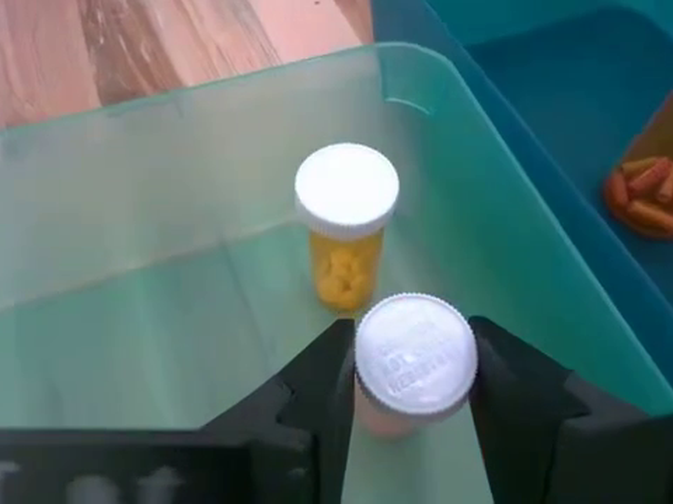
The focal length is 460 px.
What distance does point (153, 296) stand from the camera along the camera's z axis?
0.172 m

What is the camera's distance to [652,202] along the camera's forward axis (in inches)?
6.91

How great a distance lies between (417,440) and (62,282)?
14.2 cm

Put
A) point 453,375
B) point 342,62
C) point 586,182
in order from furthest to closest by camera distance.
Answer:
point 586,182
point 342,62
point 453,375

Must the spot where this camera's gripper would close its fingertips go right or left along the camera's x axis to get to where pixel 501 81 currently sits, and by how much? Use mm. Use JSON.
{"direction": "right", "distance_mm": 71}

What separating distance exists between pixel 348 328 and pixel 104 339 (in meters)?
0.109

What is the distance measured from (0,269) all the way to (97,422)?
0.218 ft

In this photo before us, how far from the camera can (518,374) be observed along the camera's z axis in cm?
7.2

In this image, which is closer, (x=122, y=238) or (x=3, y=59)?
(x=122, y=238)

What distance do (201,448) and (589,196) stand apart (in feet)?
0.686

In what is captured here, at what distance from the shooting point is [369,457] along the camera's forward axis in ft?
0.477

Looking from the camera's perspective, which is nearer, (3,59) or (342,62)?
(342,62)

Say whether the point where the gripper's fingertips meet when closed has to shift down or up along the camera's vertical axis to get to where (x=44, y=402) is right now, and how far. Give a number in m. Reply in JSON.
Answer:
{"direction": "down", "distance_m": 0.031}

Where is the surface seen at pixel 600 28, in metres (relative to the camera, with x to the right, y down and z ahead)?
(0.152, -0.129, 0.255)

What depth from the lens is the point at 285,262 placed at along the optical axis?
180mm

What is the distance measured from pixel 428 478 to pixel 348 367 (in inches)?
3.19

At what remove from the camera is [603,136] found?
21.7 centimetres

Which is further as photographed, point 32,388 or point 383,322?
point 32,388

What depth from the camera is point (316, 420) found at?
0.066 m

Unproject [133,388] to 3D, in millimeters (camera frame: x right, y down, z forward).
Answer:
(-68, 46, 155)

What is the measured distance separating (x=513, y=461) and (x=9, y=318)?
17.5 centimetres

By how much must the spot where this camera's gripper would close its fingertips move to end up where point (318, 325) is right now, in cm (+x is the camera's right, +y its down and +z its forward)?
(-2.1, 0.8, 5.8)

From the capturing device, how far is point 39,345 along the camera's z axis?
162 mm

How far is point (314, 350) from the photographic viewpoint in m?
0.085

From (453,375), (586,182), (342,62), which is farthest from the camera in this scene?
(586,182)

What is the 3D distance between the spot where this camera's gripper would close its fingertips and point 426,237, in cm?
7.8

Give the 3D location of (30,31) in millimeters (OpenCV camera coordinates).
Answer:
(-163, -118, 246)
